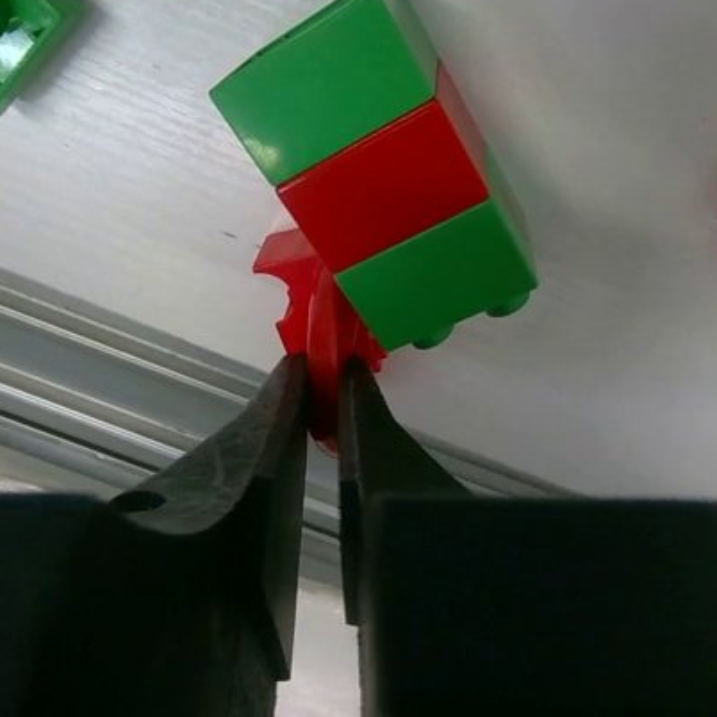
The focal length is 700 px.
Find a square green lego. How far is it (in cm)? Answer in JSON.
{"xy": [469, 266], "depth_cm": 12.2}
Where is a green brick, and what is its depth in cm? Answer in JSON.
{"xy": [350, 70], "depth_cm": 10.9}
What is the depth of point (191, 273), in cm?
16.7
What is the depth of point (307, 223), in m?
0.12
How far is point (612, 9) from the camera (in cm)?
12.8
